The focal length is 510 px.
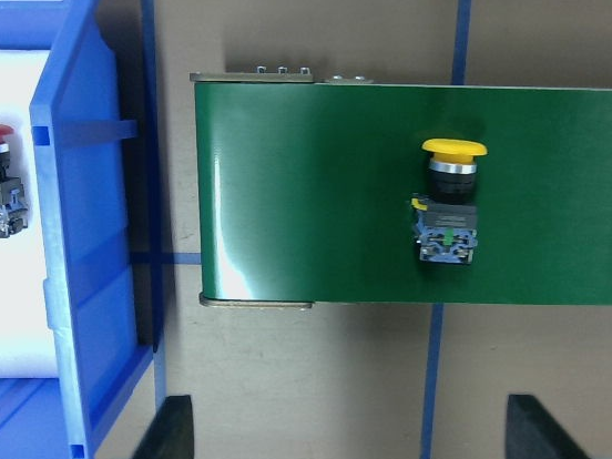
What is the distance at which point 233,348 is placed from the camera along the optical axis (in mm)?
452

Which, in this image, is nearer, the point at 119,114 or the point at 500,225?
the point at 500,225

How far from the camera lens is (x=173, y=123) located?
0.406m

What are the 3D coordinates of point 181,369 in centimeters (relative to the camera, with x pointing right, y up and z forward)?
(-11.0, -12.3, 45.7)

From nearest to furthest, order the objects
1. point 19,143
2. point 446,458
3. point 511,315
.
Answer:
point 19,143, point 511,315, point 446,458

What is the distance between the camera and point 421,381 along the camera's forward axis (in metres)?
0.457

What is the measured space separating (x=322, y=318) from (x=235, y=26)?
247mm

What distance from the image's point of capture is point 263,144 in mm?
342

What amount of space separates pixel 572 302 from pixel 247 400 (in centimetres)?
28.0

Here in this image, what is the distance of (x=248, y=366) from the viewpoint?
17.94 inches

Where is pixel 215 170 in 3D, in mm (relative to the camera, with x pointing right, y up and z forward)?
(-61, 40, 346)

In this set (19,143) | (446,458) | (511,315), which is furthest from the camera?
(446,458)

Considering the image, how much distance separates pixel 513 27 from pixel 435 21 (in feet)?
0.198

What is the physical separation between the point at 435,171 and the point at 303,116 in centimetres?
9.4

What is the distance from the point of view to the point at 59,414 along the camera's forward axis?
38.1 cm

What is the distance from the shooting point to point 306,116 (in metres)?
0.337

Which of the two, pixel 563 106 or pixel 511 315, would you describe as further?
pixel 511 315

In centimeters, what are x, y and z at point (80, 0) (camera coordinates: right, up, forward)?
(-13.8, 14.1, 31.5)

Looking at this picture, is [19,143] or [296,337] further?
[296,337]

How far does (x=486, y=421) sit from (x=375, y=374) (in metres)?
0.112

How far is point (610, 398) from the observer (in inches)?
18.08

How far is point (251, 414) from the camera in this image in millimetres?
466

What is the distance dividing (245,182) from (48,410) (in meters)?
0.226
